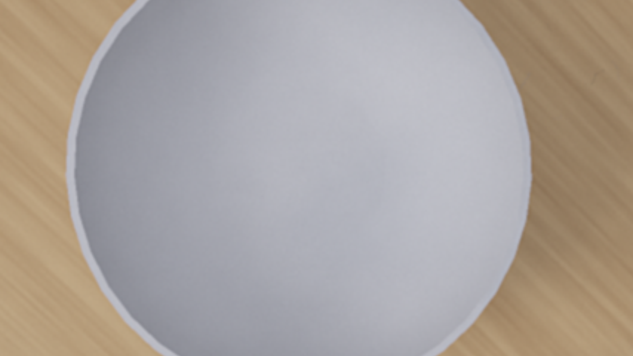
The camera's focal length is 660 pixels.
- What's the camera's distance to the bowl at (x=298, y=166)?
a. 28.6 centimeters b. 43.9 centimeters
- a
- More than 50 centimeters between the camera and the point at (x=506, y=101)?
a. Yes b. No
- b
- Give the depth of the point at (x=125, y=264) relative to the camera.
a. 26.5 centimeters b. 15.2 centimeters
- a
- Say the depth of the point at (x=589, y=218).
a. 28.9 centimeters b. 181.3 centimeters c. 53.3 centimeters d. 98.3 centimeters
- a
